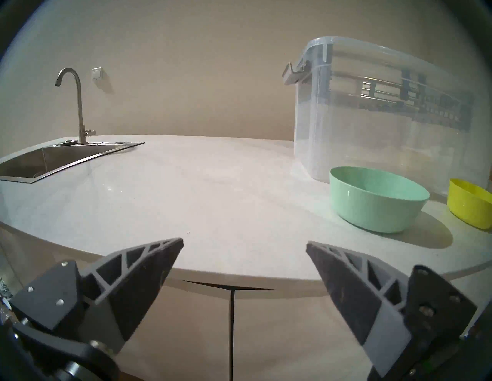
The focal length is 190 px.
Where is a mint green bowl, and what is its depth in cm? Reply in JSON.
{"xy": [376, 200], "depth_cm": 16.6}
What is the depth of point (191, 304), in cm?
13.5
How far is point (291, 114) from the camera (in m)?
1.110
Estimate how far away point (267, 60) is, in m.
0.996
